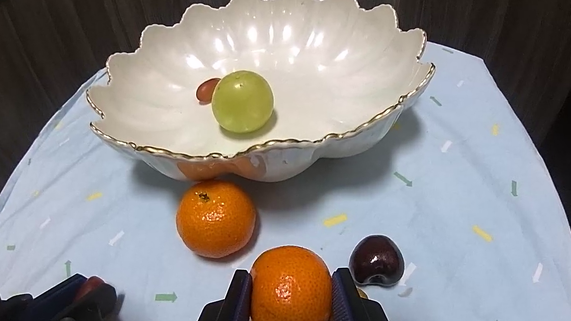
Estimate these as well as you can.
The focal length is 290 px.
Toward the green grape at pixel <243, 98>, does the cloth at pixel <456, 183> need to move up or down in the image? up
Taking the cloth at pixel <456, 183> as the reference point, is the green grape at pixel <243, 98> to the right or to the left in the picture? left
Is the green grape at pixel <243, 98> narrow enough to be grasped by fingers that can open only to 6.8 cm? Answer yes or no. yes
